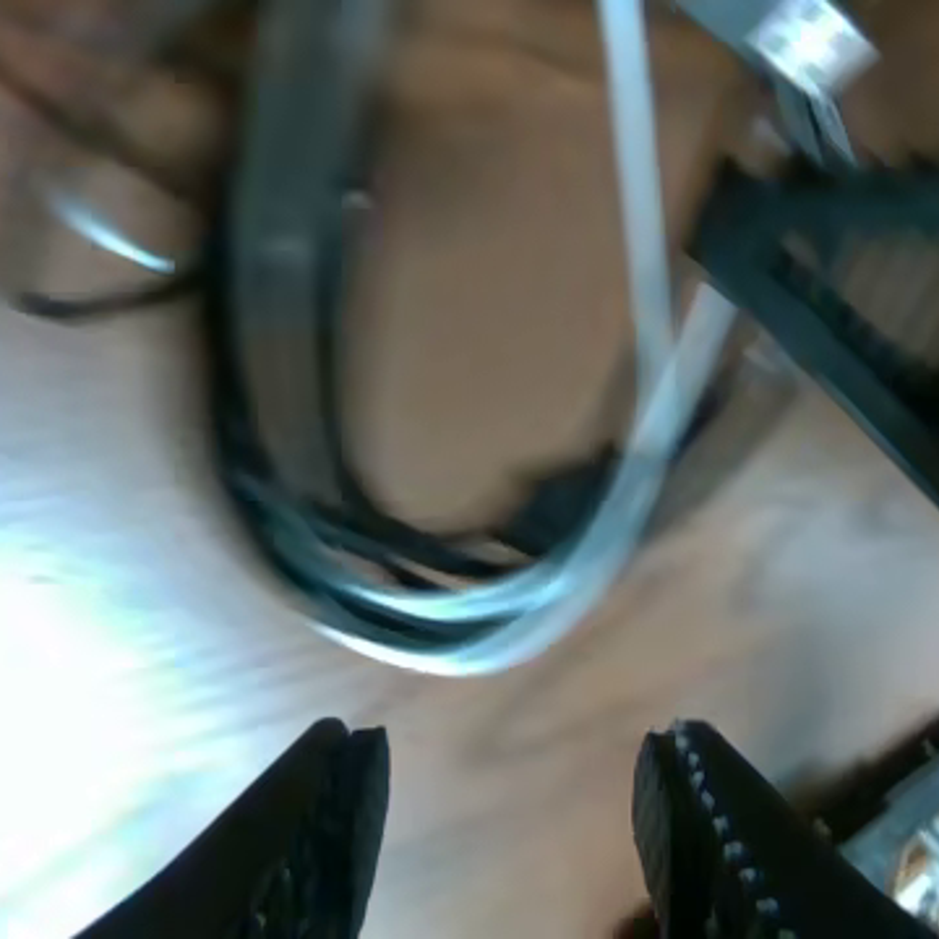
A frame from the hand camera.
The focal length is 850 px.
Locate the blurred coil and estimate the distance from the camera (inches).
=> 434,598, 11.3 inches
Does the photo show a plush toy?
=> Nope
